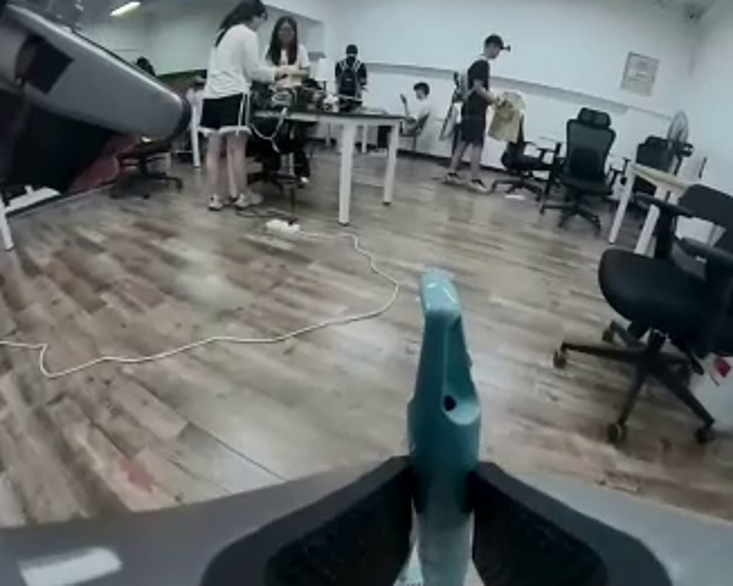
How far is the broom handle at (446, 409) from where the picture was taken in m? Digits only. Answer: 0.09
How far is the point at (297, 403) from where the picture was taken in m? Digits only. Answer: 1.04
How far is the point at (129, 272) from where the picture was taken in m? Digits only. Answer: 1.71
